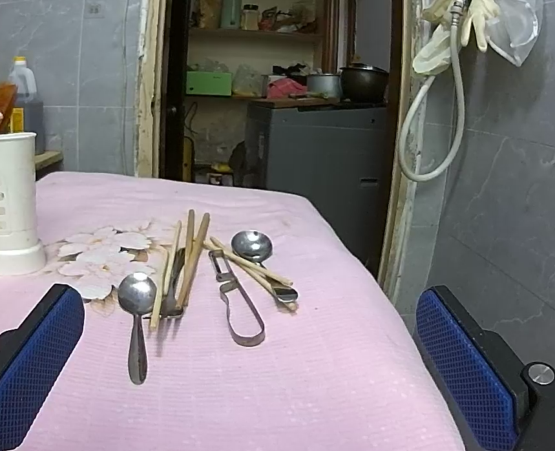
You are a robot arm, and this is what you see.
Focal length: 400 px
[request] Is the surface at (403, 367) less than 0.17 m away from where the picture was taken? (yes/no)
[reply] No
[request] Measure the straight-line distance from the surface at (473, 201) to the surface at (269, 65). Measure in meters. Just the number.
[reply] 1.610
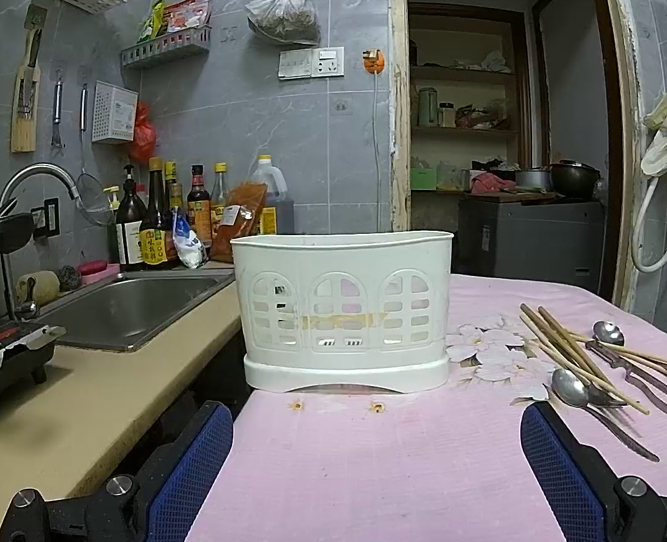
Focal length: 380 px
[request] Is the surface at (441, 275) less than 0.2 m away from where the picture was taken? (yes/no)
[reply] No
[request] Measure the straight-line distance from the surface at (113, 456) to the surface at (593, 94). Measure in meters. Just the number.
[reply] 1.828
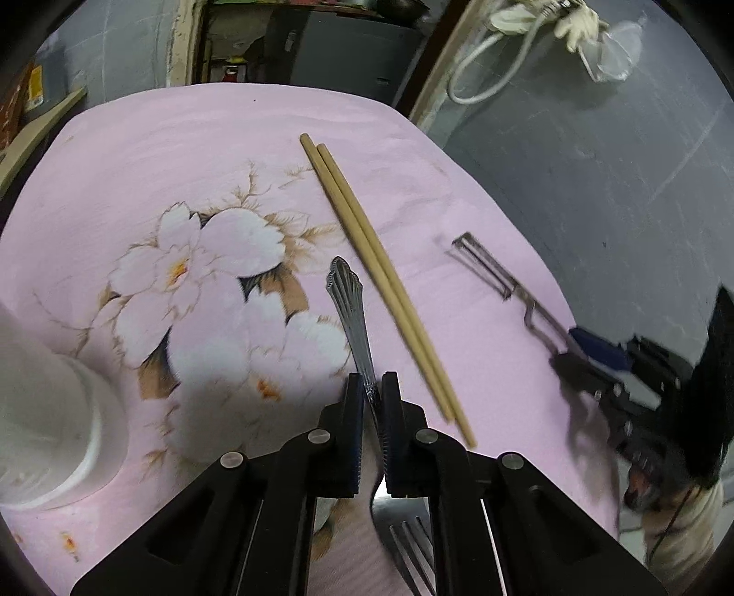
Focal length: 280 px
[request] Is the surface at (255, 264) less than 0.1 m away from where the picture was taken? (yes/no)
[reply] No
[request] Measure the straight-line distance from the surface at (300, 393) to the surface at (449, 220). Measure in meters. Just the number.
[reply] 0.167
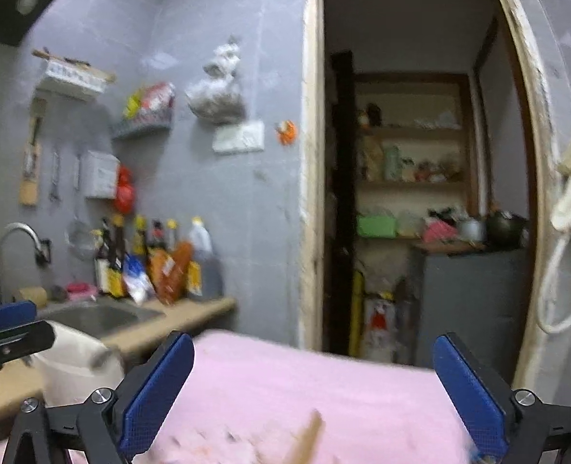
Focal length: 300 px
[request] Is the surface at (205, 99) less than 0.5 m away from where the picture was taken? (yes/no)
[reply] No
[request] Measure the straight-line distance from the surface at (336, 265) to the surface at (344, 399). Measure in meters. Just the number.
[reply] 1.265
